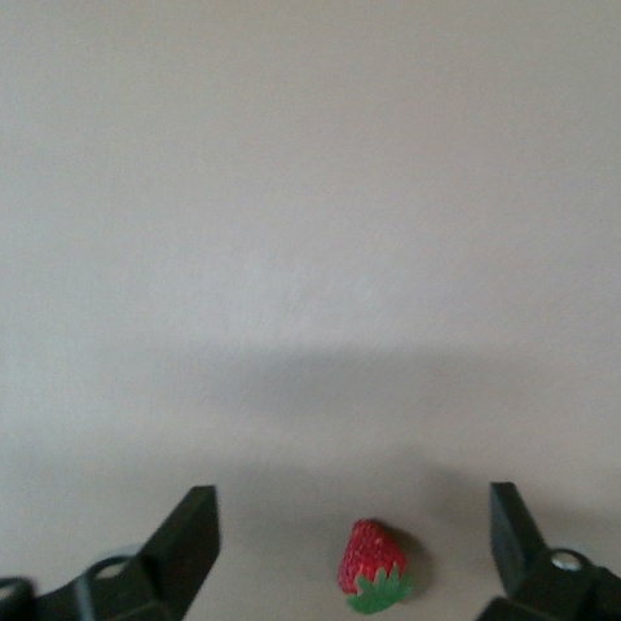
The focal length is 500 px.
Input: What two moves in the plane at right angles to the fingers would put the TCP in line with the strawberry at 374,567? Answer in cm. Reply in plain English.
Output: It needs 0.6 cm to the right and 6.0 cm down.
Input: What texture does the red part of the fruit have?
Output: dimpled, seed-like texture
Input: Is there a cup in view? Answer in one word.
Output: No
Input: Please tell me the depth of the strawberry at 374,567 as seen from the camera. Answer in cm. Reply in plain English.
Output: It's about 22.1 cm away.
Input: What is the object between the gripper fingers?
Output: a red strawberry
